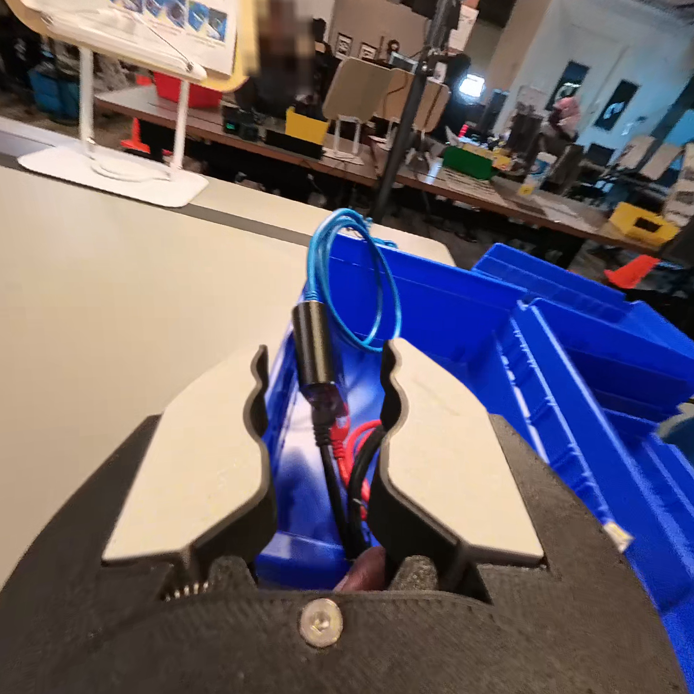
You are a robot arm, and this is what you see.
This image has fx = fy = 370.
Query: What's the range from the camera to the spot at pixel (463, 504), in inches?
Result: It's about 2.7 in away.
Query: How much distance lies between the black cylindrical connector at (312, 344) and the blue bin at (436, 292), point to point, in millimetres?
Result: It comes to 237 mm.
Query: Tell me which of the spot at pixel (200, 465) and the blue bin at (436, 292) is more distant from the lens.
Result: The blue bin at (436, 292) is farther.
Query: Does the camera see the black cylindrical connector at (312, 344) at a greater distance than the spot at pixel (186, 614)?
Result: yes
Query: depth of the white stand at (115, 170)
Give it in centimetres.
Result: Somewhere near 57.0 cm.
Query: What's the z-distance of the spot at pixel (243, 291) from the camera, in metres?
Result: The camera is 0.429 m from the spot at pixel (243, 291).
